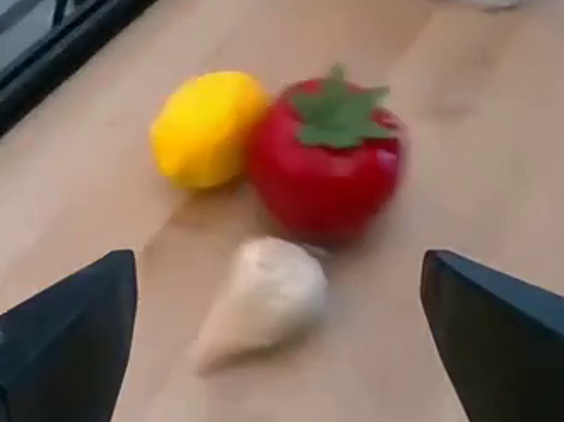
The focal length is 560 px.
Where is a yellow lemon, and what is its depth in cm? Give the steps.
Pixel: (200, 128)
Endpoints: (181, 185), (227, 71)
Span in pixels = sqrt((227 - 181)^2 + (185 - 71)^2) = 123 px
Actual span ≈ 5.9 cm
Depth = focal length * actual span / span in pixels = 560 * 5.9 / 123 = 26.9 cm
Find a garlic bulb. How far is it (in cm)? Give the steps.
Pixel: (269, 304)
Endpoints: (219, 294), (301, 332)
Span in pixels = sqrt((301 - 219)^2 + (332 - 294)^2) = 90 px
Actual span ≈ 3.6 cm
Depth = focal length * actual span / span in pixels = 560 * 3.6 / 90 = 22.4 cm
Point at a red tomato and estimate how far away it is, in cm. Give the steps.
Pixel: (325, 151)
Endpoints: (270, 214), (378, 106)
Span in pixels = sqrt((378 - 270)^2 + (214 - 106)^2) = 153 px
Actual span ≈ 6.3 cm
Depth = focal length * actual span / span in pixels = 560 * 6.3 / 153 = 23.1 cm
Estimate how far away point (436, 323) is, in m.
0.101
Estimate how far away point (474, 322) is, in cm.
8.7
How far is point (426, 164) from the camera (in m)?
0.281
